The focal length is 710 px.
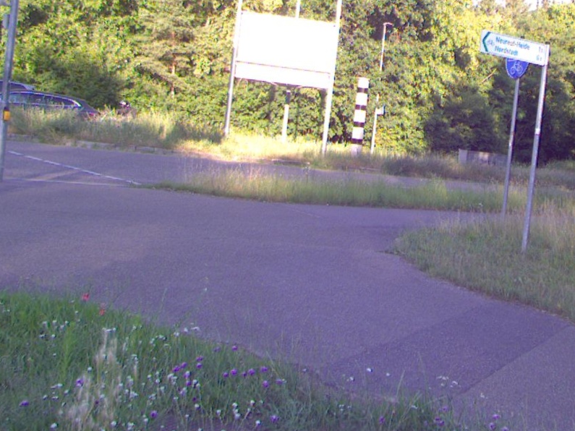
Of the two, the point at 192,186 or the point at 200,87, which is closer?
the point at 192,186

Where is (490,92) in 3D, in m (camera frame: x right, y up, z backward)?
(17.60, 10.27, -59.64)

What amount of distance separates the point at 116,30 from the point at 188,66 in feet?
15.1

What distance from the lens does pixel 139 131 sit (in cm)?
2203

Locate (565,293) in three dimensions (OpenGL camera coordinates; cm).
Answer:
(268, -74, -665)

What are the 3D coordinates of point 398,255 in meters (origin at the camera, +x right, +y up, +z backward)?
(1.29, -0.45, -8.21)

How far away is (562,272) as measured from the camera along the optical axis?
7604 millimetres

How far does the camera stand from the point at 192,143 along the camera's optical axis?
2239cm

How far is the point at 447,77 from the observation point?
51.9 meters

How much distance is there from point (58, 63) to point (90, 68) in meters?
1.74

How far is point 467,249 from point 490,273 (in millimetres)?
1449

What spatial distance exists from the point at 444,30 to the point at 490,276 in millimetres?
48645

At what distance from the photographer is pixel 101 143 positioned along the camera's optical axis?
2081cm

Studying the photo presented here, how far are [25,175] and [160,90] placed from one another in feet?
102

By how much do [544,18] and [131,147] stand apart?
61345mm

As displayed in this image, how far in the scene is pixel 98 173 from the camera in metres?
15.1

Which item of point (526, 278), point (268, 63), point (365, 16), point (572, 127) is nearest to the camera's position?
point (526, 278)

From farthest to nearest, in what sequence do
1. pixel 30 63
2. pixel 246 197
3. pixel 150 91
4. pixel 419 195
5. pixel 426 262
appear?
pixel 150 91
pixel 30 63
pixel 419 195
pixel 246 197
pixel 426 262

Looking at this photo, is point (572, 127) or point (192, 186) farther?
point (572, 127)

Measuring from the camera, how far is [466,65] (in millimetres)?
57877

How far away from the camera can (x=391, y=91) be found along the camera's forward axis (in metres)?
49.3

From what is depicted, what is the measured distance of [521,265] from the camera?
7.80 meters

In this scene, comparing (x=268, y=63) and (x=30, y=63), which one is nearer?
(x=268, y=63)
